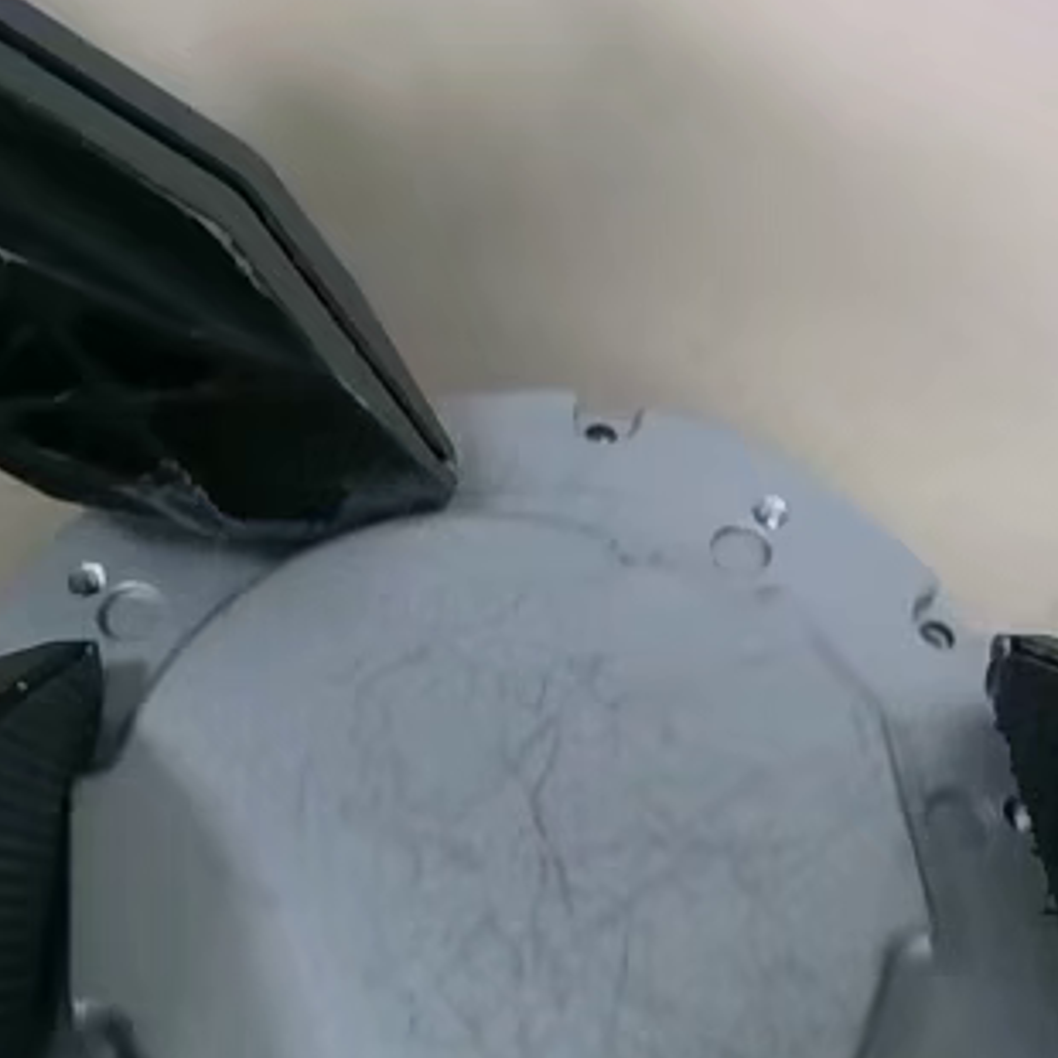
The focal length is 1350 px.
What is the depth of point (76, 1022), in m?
0.086
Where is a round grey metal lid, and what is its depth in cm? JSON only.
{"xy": [571, 974], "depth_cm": 8.5}
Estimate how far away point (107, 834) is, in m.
0.091
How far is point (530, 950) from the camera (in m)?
0.086
